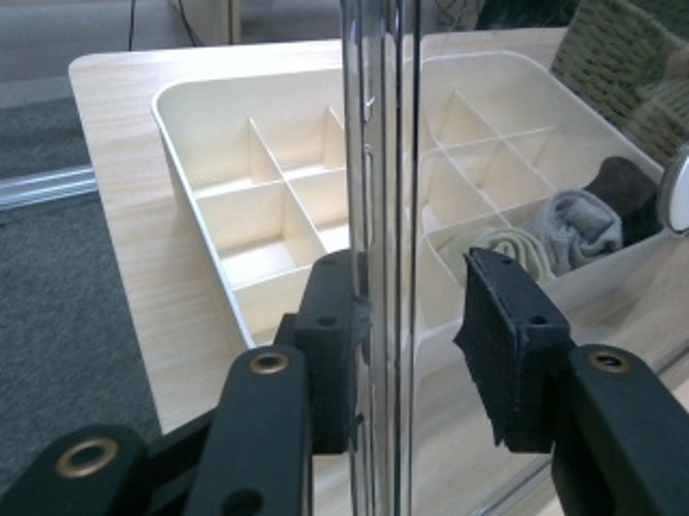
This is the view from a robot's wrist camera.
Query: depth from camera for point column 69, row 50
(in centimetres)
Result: 145 cm
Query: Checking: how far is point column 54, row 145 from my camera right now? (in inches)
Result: 48 in
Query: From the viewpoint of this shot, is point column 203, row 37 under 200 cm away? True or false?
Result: true
